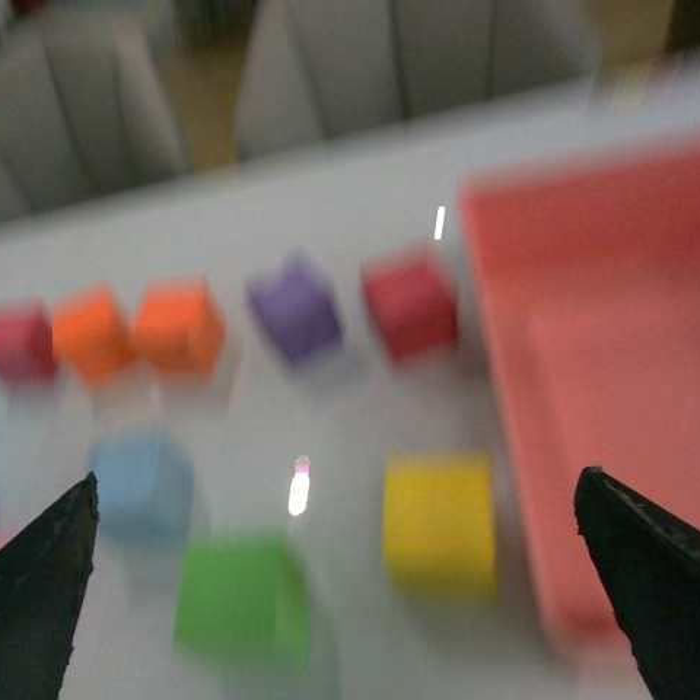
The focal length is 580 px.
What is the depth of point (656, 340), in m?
0.42
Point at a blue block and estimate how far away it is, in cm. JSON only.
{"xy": [142, 470], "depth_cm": 40.1}
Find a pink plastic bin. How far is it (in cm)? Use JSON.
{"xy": [603, 254], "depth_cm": 46.3}
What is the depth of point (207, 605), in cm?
32.5
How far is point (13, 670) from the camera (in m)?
0.07
